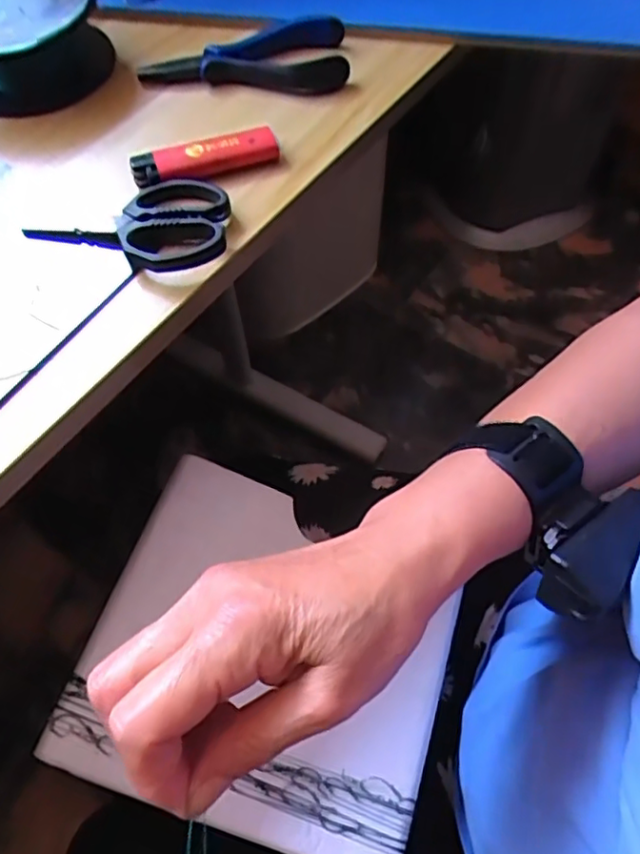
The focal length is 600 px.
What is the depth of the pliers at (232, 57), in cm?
36.2
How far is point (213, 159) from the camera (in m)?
0.311
